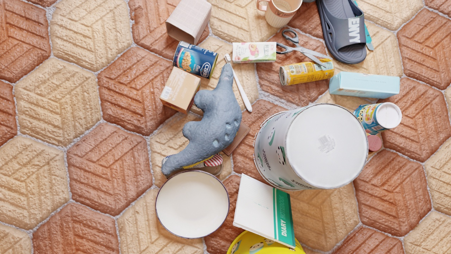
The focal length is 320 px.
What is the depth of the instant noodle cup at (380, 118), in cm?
89.2
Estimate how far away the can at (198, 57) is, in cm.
88.7
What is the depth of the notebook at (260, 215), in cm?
81.0
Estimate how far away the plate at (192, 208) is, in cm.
85.0
